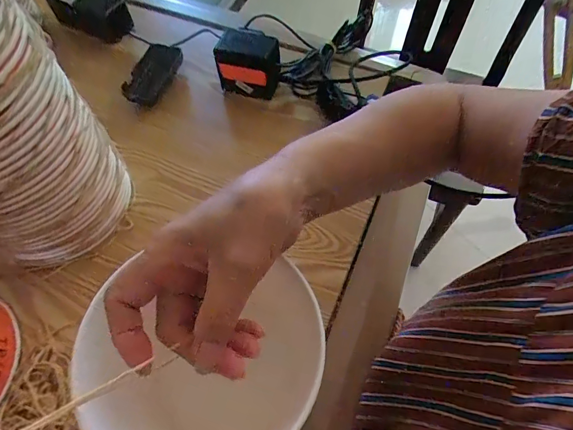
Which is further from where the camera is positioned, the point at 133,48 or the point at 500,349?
the point at 133,48

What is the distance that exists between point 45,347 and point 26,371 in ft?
0.078

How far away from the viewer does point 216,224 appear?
210 mm

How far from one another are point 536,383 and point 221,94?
47.8cm

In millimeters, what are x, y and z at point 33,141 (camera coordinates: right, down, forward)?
(-201, -58, 299)

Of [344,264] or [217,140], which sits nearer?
[344,264]

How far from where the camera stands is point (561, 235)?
248 millimetres

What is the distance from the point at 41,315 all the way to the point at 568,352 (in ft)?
1.479

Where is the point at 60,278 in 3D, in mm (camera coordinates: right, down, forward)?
(-245, 69, 409)

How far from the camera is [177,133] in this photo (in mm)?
513

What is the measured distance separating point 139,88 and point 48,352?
1.164 ft

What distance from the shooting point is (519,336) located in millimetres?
248

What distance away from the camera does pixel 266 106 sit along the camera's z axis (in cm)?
51.6

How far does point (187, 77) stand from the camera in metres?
0.556

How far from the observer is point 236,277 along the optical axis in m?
0.212

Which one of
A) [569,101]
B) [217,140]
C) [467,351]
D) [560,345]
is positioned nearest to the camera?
[560,345]

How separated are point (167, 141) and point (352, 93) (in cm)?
25.2

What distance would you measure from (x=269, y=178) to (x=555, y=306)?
19.3cm

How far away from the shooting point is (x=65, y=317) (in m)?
0.387

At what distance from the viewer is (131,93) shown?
52.7 cm

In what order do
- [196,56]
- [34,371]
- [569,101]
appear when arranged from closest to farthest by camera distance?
[569,101] → [34,371] → [196,56]

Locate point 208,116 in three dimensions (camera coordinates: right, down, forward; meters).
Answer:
(-0.109, -0.139, 0.529)

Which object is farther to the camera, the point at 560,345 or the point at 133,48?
the point at 133,48
